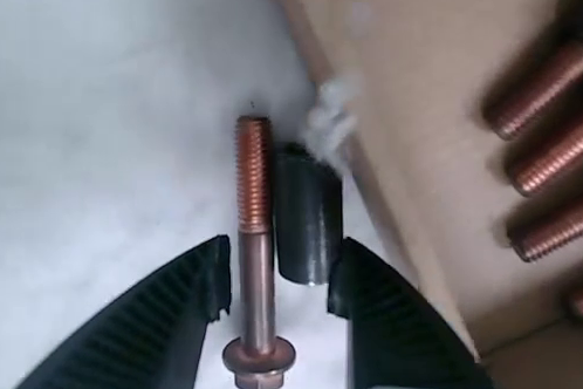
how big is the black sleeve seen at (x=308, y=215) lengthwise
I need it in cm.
Around 3.2 cm, longest side.
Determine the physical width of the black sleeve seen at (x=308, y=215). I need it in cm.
I'd say 1.7 cm.
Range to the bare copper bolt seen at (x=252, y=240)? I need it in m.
Somewhere near 0.135 m.
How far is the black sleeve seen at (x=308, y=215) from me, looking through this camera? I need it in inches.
Approximately 5.0 in.
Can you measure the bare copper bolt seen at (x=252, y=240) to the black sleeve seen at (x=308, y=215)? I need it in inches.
About 0.7 in apart.
